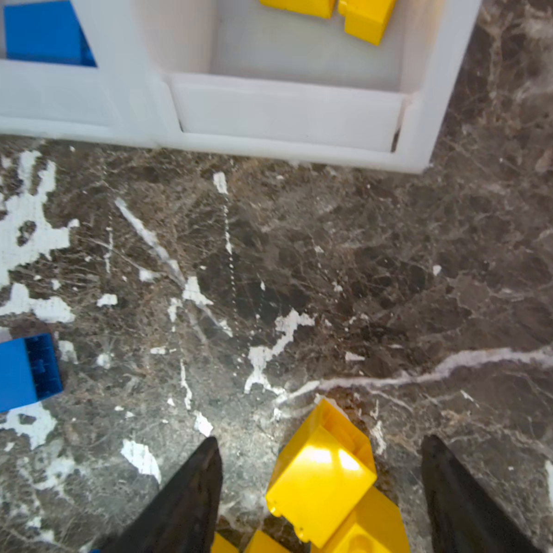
Camera's-eye view: which sideways move, right or left, would risk hitting the blue lego @ column 9, row 375? -> Left
Would the centre of the photo get closer to the blue lego @ column 9, row 375 if the blue lego @ column 9, row 375 were nudged slightly rightward? -> Yes
Taking the top-left corner as the origin, which would have the maximum y pixel coordinate, the blue lego @ column 9, row 375 or the yellow lego @ column 326, row 471? -> The yellow lego
